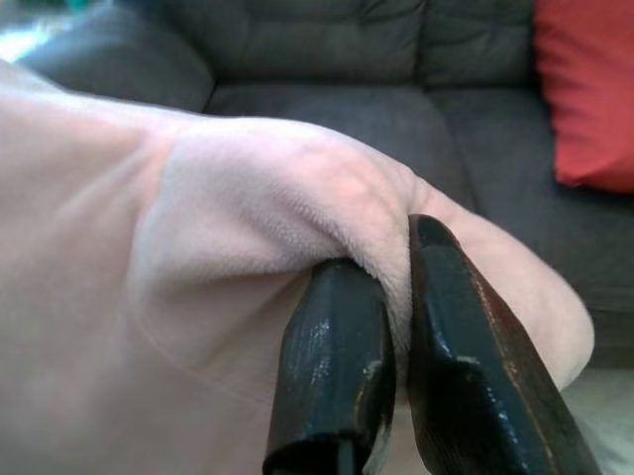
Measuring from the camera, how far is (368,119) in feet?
2.526

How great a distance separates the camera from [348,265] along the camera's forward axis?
71 millimetres

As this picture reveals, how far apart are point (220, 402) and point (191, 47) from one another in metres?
0.916

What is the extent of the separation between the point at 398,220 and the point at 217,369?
5.6 centimetres

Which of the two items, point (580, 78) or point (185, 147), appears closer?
point (185, 147)

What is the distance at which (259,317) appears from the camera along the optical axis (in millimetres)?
87

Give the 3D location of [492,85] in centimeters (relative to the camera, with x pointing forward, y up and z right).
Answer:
(91.6, 32.6, 39.4)

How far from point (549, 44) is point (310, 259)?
0.941m

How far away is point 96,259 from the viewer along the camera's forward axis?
110mm

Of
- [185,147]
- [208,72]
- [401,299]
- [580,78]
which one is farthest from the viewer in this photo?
[208,72]

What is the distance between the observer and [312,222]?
2.90 inches

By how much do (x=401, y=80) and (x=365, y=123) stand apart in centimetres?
24.3

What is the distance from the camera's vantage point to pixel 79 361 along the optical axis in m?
0.107

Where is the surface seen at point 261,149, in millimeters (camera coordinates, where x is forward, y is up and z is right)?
(83, 16, -12)

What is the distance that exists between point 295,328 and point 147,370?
0.058m

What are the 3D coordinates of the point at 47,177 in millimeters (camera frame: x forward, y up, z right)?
(116, 15, -79)

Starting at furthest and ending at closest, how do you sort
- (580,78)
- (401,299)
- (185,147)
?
(580,78)
(185,147)
(401,299)

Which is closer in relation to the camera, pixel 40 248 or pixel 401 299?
pixel 401 299

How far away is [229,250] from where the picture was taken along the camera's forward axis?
0.081 metres

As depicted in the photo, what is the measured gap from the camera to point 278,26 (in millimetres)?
857

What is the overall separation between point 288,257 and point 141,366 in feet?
0.181

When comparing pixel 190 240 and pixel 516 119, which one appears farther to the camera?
pixel 516 119

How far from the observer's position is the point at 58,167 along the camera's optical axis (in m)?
0.116
